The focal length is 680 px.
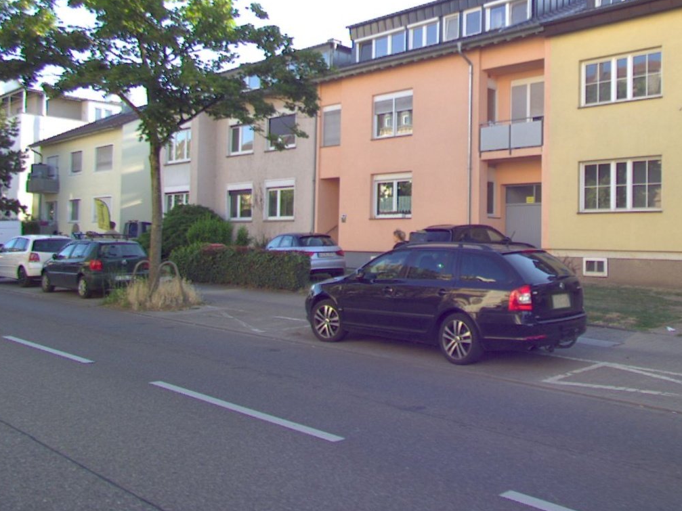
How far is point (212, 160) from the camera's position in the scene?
3446cm

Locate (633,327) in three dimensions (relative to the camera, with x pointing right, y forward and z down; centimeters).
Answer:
(479, 1064, 117)

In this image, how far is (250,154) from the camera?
32.2 meters

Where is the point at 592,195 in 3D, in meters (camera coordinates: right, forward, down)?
(8.21, 21.15, -1.88)

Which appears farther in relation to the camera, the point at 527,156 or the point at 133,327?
the point at 527,156

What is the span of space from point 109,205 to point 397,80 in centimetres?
2536

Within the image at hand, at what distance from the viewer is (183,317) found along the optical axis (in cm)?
1339

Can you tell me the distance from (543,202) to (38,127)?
1880 inches

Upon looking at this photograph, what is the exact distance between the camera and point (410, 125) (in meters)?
25.2

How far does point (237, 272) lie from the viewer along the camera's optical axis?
19.5m

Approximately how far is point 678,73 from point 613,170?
10.3 ft

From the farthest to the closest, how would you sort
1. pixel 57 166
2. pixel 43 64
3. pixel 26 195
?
1. pixel 26 195
2. pixel 57 166
3. pixel 43 64

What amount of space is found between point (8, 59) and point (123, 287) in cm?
527

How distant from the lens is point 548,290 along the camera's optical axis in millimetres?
7836

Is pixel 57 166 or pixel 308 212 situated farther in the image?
pixel 57 166

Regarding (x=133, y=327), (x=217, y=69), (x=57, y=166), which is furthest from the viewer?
(x=57, y=166)

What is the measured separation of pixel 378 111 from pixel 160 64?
1246 centimetres

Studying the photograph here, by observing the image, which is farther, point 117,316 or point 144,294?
point 144,294

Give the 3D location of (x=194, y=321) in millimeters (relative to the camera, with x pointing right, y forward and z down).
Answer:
(-2594, 12779, 1127)

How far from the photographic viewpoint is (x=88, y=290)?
56.4 ft

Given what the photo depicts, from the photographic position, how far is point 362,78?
86.2 ft

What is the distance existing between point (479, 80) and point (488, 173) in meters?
3.08

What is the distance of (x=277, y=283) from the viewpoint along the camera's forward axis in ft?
59.6
